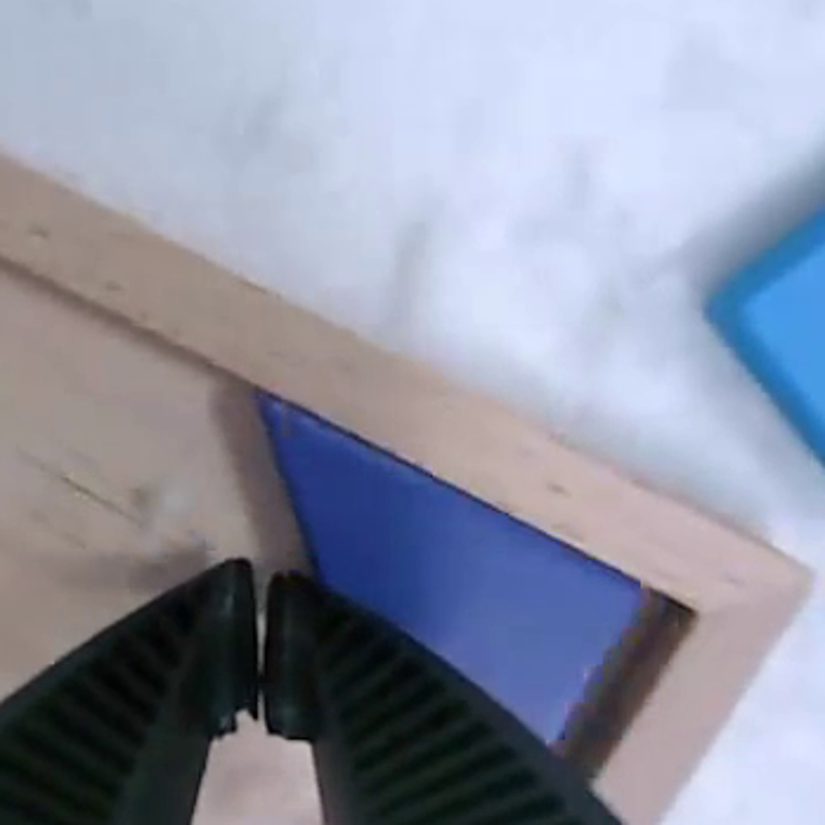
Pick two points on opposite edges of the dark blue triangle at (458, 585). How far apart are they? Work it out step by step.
Physical size ≈ 4.2 cm
Opposite edges: (288, 488), (602, 668)
Size in the image = √((602 − 288)² + (668 − 488)²) = 362 px
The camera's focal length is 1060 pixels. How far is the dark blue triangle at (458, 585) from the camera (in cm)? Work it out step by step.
Depth = focal length × physical size ÷ size in the image = 1060 × 4.2 ÷ 362 = 12.3 cm
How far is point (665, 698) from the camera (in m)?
0.121
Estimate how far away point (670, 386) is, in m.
0.121
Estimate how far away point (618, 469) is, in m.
0.117
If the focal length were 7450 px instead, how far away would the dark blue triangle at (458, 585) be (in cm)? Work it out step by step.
Depth = focal length × physical size ÷ size in the image = 7450 × 4.2 ÷ 362 = 86.4 cm
